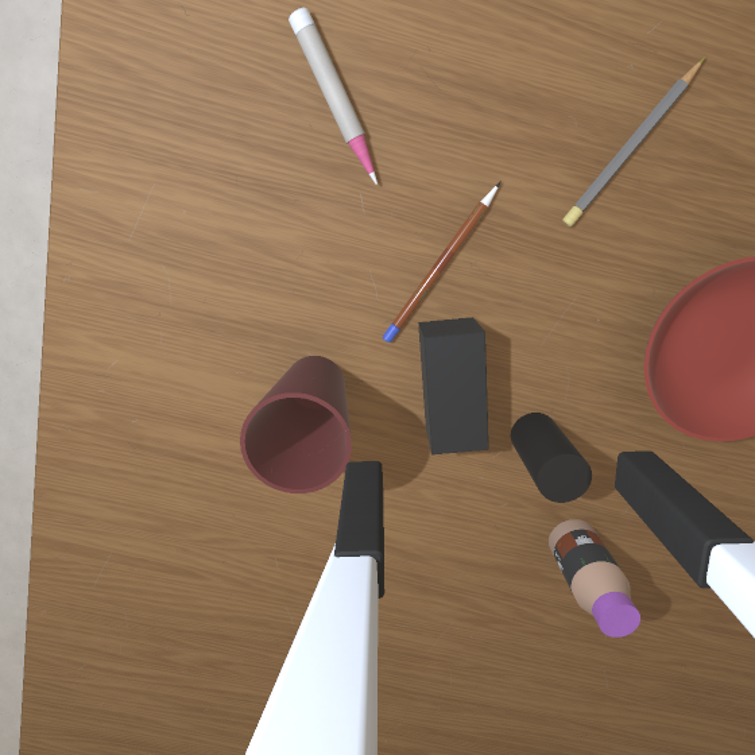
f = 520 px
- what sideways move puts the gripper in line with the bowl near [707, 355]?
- 22.5 cm to the right
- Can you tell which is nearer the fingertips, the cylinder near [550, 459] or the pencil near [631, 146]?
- the cylinder
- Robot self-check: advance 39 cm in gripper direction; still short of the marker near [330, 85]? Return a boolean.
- false
